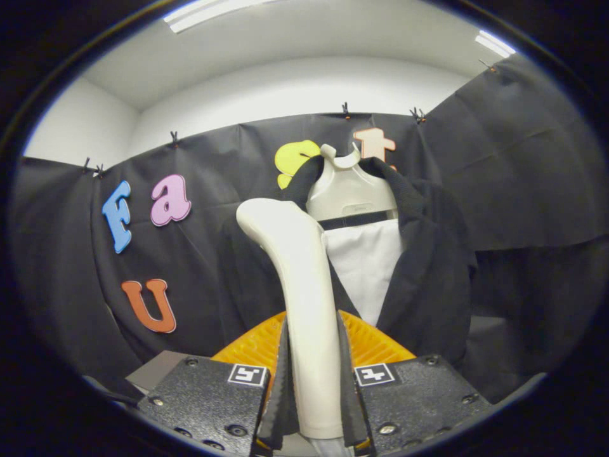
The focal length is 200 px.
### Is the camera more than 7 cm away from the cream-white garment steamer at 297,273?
yes

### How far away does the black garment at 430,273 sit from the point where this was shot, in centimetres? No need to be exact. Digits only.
23

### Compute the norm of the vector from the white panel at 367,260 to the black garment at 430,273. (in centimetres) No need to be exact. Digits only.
10

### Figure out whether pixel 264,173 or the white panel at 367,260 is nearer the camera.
white panel at 367,260

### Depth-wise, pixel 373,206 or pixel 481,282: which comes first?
pixel 373,206

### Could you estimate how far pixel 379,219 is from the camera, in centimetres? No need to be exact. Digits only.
26

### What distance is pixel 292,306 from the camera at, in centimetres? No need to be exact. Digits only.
12

